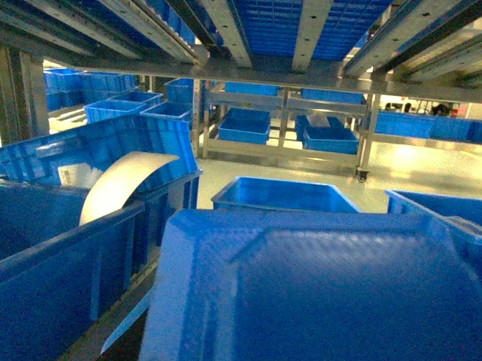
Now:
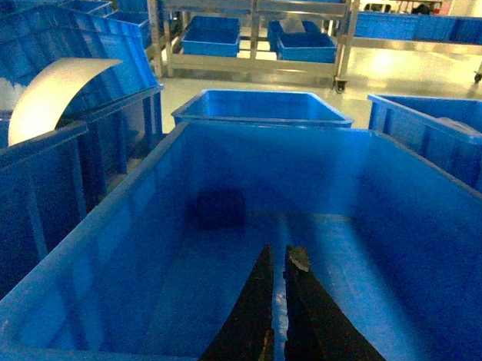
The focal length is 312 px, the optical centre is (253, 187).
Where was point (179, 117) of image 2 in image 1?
[217, 202]
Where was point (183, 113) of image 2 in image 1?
[220, 199]
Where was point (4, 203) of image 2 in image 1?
[79, 266]
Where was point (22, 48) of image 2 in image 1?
[106, 143]
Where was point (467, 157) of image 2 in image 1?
[475, 257]
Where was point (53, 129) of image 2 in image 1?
[120, 208]
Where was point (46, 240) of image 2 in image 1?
[98, 301]
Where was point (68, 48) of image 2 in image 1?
[137, 143]
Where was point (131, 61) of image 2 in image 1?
[180, 151]
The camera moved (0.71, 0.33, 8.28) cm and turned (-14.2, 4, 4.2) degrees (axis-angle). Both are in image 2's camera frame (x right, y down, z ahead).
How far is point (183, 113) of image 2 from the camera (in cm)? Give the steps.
Same point in image 1: (220, 199)
Lens distortion: small
Without the rotation = (220, 199) rotated by (14.2, -4, -4.2) degrees = (195, 124)
Shift in x = 195 − 183 = 12 px
Pixels from centre = 195 − 253 = -58 px
Depth = (focal length × move right − pixels from centre × move ahead) ÷ shift = (312 × 0.71 − (-58) × 8.28) ÷ 12 = (221.52 − (-480.24)) ÷ 12 = 701.76 ÷ 12 = 58.5 cm
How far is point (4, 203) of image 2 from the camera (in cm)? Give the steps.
Same point in image 1: (79, 266)
Lens distortion: small
Without the rotation = (79, 266) rotated by (14.2, -4, -4.2) degrees = (60, 202)
Shift in x = 60 − 4 = 56 px
Pixels from centre = 60 − 253 = -193 px
Depth = (focal length × move right − pixels from centre × move ahead) ÷ shift = (312 × 0.71 − (-193) × 8.28) ÷ 56 = (221.52 − (-1598.04)) ÷ 56 = 1819.56 ÷ 56 = 32.5 cm
